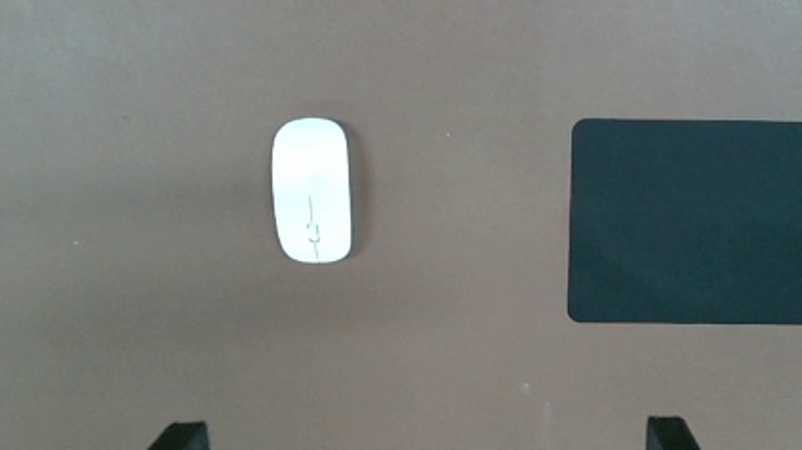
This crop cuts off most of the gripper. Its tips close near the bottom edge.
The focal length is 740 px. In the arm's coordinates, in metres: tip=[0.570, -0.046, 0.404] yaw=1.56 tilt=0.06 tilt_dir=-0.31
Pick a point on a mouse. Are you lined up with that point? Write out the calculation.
Mouse: at (315, 191)
Where the gripper would land: (474, 156)
Gap right in the picture: about -0.121 m
Gap up in the picture: about -0.022 m
Picture right, in the arm's axes = (cos(yaw), sin(yaw)) = (cos(1.56), sin(1.56)) = (0.011, 1.000)
Picture up, in the arm's axes = (-sin(yaw), cos(yaw)) = (-1.000, 0.011)
Move = gap right * picture right + gap up * picture up = -0.121 * (0.011, 1.000) + (-0.022) * (-1.000, 0.011) = (0.021, -0.121) m
New position = tip + move = (0.570, -0.046) + (0.021, -0.121) = (0.591, -0.167) m
Length of the move = sqrt(0.021^2 + (-0.121)^2) = 0.123 m
Lined up (within 0.02 m)? 0.123 >= 0.02, so no
